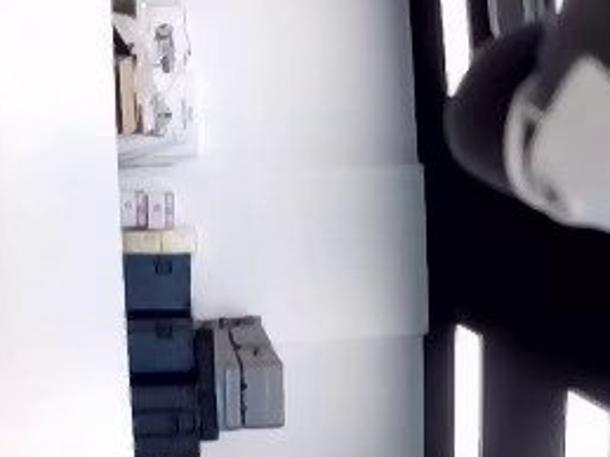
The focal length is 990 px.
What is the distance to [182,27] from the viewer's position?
4.46 m

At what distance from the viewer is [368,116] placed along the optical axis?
464.8cm

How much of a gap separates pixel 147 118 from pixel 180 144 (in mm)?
197

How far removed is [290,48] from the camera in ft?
15.02

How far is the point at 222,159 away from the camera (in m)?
4.63

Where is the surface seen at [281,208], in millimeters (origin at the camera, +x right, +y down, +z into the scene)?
(-110, -94, 4675)

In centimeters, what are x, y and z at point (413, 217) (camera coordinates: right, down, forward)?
(51.7, -4.6, 471.1)

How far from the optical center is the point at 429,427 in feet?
15.86

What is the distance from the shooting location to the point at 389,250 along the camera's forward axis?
15.522 ft

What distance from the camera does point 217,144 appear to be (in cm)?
462.2

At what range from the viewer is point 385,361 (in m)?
4.79

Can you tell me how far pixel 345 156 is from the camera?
466.5 centimetres

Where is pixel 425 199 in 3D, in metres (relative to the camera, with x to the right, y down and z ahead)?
(0.580, -0.137, 4.761)
